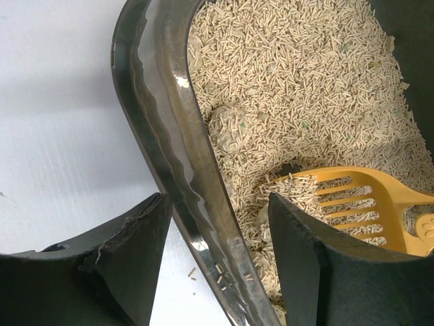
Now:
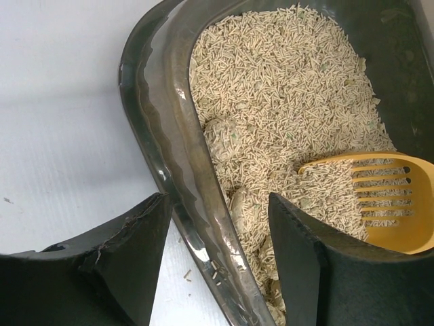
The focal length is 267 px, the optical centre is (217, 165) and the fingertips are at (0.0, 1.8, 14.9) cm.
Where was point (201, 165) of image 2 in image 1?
[203, 159]
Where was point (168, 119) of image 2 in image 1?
[164, 106]
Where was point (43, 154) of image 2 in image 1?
[36, 144]
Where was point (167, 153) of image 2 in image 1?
[166, 146]
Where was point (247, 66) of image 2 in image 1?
[259, 47]
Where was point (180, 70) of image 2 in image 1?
[176, 47]
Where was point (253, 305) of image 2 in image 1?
[261, 314]
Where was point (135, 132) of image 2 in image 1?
[130, 120]
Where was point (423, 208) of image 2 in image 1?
out of view
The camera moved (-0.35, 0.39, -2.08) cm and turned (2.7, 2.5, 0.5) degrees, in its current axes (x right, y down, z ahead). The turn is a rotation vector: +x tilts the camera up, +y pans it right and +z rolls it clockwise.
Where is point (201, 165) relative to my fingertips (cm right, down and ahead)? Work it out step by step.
Same point in image 1: (203, 159)
Lens distortion: small
Without the rotation = (203, 159) rotated by (-2.7, -2.5, -0.5) degrees = (191, 172)
Shift in x = 191 - 201 = -10 px
Pixels from centre = 191 - 217 = -26 px
Depth = (focal length * move right - pixels from centre * move ahead) / shift = (267 * (-0.35) - (-26) * (-2.08)) / (-10) = (-93.45 - 54.08) / (-10) = -147.53 / (-10) = 14.8 cm
Right of the camera = (x - centre x) * depth / focal length = (201 - 217) * 14.8 / 267 = -0.9 cm
Down from the camera = (y - centre y) * depth / focal length = (165 - 165) * 14.8 / 267 = 0.0 cm
Offset = (right, down, depth) - fingertips = (-0.9, 0.0, 14.8) - (0.0, 1.8, 14.9) = (-0.9, -1.8, -0.1) cm
Between the fingers? maybe
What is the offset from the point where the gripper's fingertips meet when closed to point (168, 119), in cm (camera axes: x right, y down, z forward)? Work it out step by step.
Same point in image 1: (164, 106)
Lens distortion: small
Without the rotation = (164, 106) rotated by (-2.7, -2.5, -0.5) degrees = (152, 119)
Shift in x = 152 - 168 = -16 px
Pixels from centre = 152 - 217 = -65 px
Depth = (focal length * move right - pixels from centre * move ahead) / shift = (267 * (-0.35) - (-65) * (-2.08)) / (-16) = (-93.45 - 135.2) / (-16) = -228.65 / (-16) = 14.3 cm
Right of the camera = (x - centre x) * depth / focal length = (168 - 217) * 14.3 / 267 = -2.6 cm
Down from the camera = (y - centre y) * depth / focal length = (119 - 165) * 14.3 / 267 = -2.5 cm
Offset = (right, down, depth) - fingertips = (-2.6, -2.5, 14.3) - (0.0, 1.8, 14.9) = (-2.6, -4.3, -0.6) cm
Between the fingers? no
